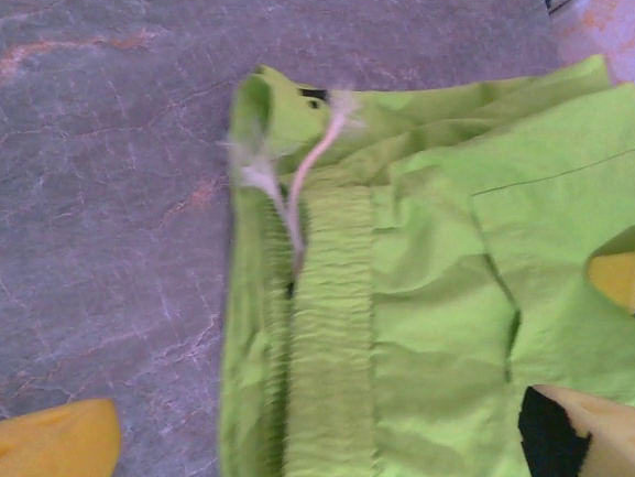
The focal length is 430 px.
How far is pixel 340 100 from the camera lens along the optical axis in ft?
0.931

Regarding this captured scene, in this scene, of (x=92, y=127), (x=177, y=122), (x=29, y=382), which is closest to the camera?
(x=29, y=382)

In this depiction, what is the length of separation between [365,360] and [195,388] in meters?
0.094

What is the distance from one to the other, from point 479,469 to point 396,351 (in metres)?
0.082

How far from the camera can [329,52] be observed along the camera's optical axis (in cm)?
35.2

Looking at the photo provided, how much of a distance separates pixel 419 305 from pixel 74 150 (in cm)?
21.2

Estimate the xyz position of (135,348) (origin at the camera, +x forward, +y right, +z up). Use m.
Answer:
(0.214, -0.091, -0.055)

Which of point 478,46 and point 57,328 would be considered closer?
point 57,328

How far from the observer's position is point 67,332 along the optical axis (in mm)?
200

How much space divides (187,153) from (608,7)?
0.717 meters

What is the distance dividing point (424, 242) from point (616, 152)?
117 millimetres

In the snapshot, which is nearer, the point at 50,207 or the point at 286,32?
the point at 50,207

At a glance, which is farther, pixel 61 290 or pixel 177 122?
pixel 177 122

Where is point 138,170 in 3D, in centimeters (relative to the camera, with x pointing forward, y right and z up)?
(23.9, -9.9, 3.8)

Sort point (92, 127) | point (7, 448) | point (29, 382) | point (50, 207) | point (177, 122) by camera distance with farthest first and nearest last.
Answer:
point (177, 122)
point (92, 127)
point (50, 207)
point (29, 382)
point (7, 448)

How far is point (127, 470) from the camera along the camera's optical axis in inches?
7.80

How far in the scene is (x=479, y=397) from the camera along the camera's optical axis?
26.2cm

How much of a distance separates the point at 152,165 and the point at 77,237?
5.8 cm

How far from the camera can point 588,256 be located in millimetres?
257

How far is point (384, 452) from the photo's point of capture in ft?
0.758

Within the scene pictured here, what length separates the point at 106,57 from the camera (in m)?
0.245

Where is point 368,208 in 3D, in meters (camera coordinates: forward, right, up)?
(0.255, 0.030, 0.017)

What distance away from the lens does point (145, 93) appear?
0.830 ft
